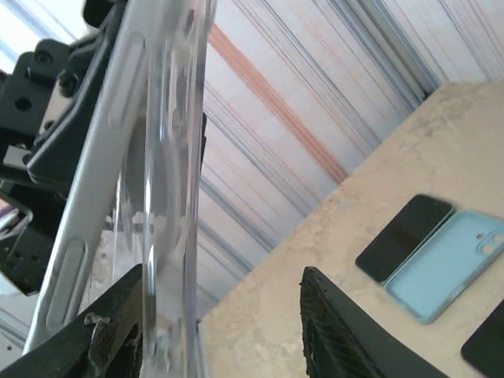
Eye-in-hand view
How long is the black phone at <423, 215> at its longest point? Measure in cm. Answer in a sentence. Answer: Based on the photo, the length of the black phone at <423, 215> is estimated at 14.6 centimeters.
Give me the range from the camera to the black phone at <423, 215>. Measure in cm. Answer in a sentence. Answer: In camera coordinates, the black phone at <423, 215> has a depth of 48.0 centimeters.
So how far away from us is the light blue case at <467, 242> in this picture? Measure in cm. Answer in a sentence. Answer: The distance between the lens and the light blue case at <467, 242> is 40.7 centimeters.
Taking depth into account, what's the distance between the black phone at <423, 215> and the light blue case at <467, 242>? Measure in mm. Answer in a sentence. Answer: As the crow flies, the black phone at <423, 215> to the light blue case at <467, 242> is 77 millimeters.
